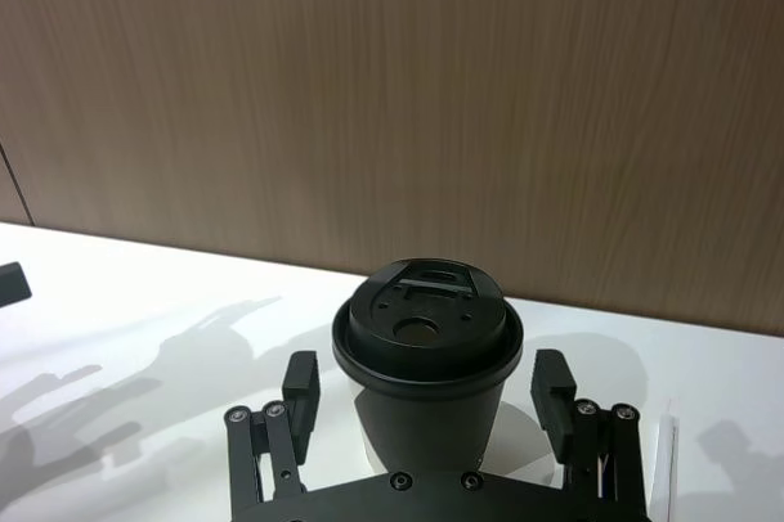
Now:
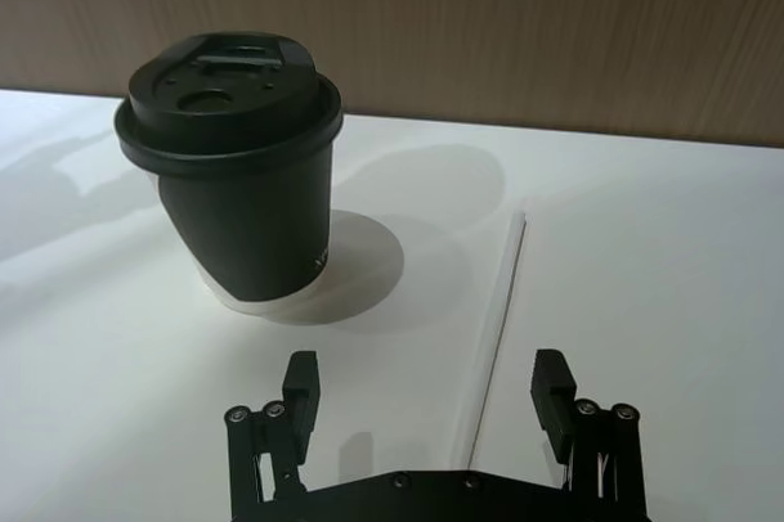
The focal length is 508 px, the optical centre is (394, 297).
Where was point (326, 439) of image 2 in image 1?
out of view
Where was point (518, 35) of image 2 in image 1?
[657, 240]
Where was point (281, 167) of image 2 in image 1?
[477, 393]
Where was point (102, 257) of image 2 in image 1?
hidden
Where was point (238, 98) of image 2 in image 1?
[444, 328]
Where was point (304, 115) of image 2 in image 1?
[497, 344]
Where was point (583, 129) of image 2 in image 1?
[722, 325]
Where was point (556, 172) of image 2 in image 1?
[699, 372]
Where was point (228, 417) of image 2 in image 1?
on the gripper
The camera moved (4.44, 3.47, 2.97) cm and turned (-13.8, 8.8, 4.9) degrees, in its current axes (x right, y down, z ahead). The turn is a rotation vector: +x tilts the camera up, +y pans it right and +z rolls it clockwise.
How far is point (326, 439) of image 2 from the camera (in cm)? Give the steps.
Same point in image 1: out of view, so can't triangulate
Estimated depth ≈ 20.8 cm
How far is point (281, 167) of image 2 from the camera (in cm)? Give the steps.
Same point in image 1: (477, 393)
Lens distortion: small
Without the rotation = (477, 393) rotated by (13.8, -8.8, -4.9) degrees = (400, 265)
Disparity in x = 400 − 281 = 119 px
Pixels from centre = 400 − 394 = 6 px
Depth = (focal length × move right − pixels from centre × move ahead) ÷ disparity = (508 × 4.44 − 6 × 2.97) ÷ 119 = (2255.52 − 17.82) ÷ 119 = 2237.7 ÷ 119 = 18.8 cm
